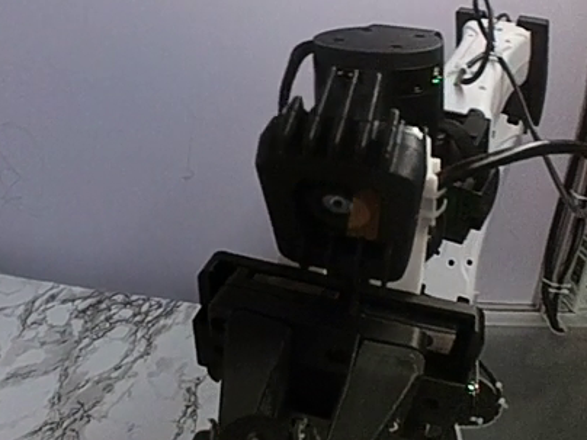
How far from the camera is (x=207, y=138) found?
0.663m

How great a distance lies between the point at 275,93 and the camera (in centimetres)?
63.1

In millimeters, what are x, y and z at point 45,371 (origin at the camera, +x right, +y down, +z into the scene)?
(-299, 189, 529)

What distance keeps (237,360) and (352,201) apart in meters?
0.066

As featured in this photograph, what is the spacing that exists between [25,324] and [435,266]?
0.537 meters

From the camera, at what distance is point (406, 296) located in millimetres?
162

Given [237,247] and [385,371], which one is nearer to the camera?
[385,371]

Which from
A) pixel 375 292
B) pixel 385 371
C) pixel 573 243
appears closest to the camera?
pixel 385 371

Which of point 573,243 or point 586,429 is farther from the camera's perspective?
point 573,243

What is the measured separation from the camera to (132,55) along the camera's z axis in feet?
2.043

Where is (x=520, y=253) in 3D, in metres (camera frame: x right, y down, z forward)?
(0.346, 0.053, 0.695)

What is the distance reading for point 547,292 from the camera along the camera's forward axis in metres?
0.696

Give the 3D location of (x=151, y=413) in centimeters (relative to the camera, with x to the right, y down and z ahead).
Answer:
(-15.1, 21.3, 49.3)

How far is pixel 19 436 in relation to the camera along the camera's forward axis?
0.431m

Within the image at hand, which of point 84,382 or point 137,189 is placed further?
point 137,189

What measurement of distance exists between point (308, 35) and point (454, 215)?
1.379 feet

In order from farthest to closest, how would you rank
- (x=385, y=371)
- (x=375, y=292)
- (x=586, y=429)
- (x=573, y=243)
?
1. (x=573, y=243)
2. (x=586, y=429)
3. (x=375, y=292)
4. (x=385, y=371)

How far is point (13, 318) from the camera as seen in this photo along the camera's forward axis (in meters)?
0.612

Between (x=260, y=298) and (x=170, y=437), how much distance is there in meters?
0.384

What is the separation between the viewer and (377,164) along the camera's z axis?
0.095 metres

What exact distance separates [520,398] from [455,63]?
419mm

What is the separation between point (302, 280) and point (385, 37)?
0.115 metres

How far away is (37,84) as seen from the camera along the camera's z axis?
0.645 m
